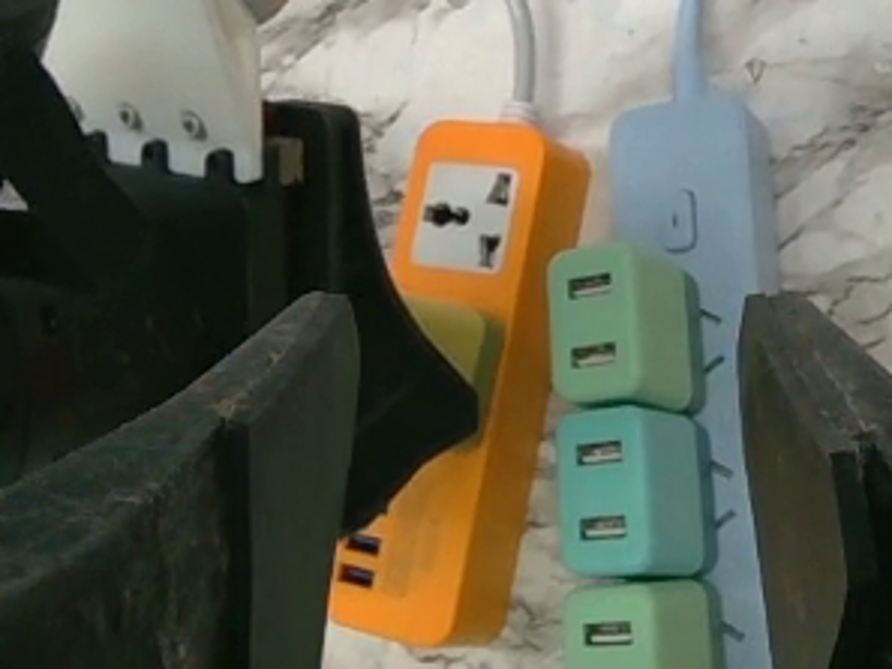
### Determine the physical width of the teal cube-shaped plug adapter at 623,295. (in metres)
approximately 0.039 metres

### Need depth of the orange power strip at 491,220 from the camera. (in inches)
approximately 15.9 inches

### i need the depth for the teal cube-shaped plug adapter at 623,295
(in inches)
approximately 12.9 inches

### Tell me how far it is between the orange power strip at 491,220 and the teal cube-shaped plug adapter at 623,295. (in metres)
approximately 0.086 metres

